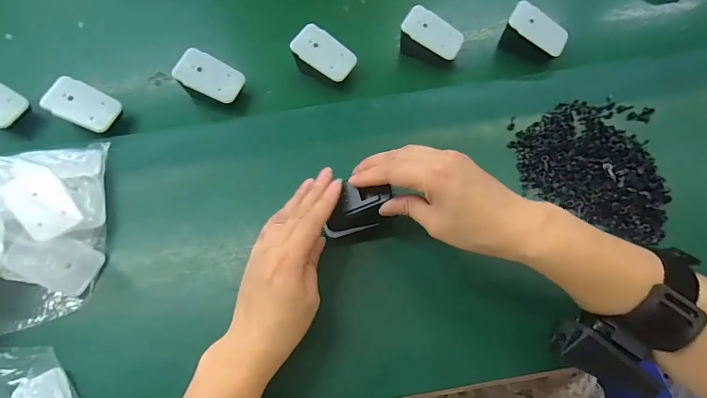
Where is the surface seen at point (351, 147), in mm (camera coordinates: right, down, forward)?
(-2, -56, 412)

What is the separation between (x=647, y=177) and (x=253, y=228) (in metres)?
0.378

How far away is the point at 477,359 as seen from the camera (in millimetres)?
354

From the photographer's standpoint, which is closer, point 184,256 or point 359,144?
point 184,256

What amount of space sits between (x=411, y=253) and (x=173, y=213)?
234 millimetres

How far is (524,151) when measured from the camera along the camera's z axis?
0.388 metres

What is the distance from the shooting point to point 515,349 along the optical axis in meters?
0.343

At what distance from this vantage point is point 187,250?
360 millimetres

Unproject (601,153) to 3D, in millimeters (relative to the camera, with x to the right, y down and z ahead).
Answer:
(247, -45, 378)

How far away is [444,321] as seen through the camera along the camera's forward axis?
358mm

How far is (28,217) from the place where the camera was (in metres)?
0.330

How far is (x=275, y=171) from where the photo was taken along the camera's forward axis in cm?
39.6

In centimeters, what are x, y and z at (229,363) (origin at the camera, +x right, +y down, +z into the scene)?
(-8.5, 11.4, 26.3)

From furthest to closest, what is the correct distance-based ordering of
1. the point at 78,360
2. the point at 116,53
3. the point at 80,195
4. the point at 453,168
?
the point at 116,53, the point at 80,195, the point at 78,360, the point at 453,168

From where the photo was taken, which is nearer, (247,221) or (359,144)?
(247,221)

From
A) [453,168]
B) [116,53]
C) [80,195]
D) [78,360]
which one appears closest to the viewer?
[453,168]

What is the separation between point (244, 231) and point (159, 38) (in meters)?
0.701

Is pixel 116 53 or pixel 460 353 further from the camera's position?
pixel 116 53

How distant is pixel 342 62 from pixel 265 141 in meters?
0.121

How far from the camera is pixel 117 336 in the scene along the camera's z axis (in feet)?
1.086

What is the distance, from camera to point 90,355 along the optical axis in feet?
1.056

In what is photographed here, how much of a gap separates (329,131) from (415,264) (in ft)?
0.556

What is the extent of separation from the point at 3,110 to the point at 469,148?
19.17 inches
